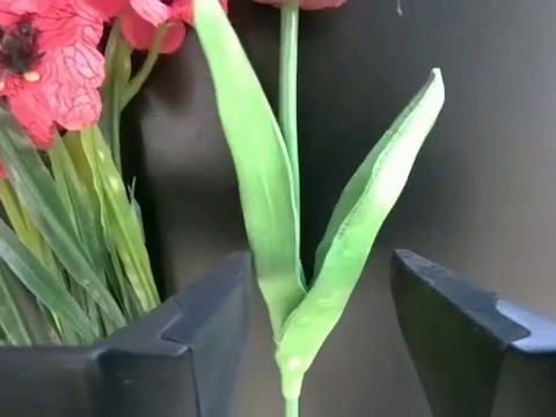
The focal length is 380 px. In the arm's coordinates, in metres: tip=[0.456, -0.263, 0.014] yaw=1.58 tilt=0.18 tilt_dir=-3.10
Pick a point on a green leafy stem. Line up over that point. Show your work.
Green leafy stem: at (291, 233)
Going straight down, the gripper lands at: (330, 268)
Gap right in the picture ≈ -0.011 m
Gap up in the picture ≈ 0.011 m
Picture right, in the arm's axes = (cos(yaw), sin(yaw)) = (cos(1.58), sin(1.58)) = (-0.009, 1.000)
Picture up, in the arm's axes = (-sin(yaw), cos(yaw)) = (-1.000, -0.009)
Move = gap right × picture right + gap up × picture up = -0.011 × (-0.009, 1.000) + 0.011 × (-1.000, -0.009) = (-0.011, -0.011) m
New position = tip + move = (0.456, -0.263) + (-0.011, -0.011) = (0.445, -0.274) m
Distance to move = √((-0.011)² + (-0.011)²) = 0.016 m
Already lined up (within 0.02 m)? 0.016 < 0.02, so yes
